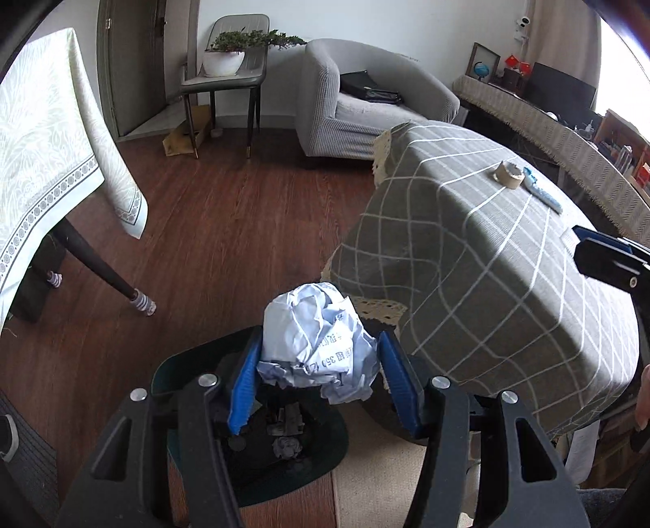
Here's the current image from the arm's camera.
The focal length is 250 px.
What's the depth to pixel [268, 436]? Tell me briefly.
The distance from the camera to pixel [268, 436] is 0.446 m.

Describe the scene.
This is a room with a dark reddish-brown wood floor, cloth-covered tables, a grey armchair and a chair with a potted plant on it. In the foreground, a gripper with blue pads holds a crumpled ball of white paper above a dark bin. A bright window is at the upper right.

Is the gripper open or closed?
Partly open, around crumpled paper

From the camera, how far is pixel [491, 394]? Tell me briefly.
The camera is separated from pixel [491, 394] by 0.163 m.

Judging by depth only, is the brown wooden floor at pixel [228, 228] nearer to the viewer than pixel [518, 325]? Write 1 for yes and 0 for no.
0

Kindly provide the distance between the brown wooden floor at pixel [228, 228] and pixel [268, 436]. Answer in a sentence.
Going straight from the brown wooden floor at pixel [228, 228] to pixel [268, 436] covers 0.674 m.

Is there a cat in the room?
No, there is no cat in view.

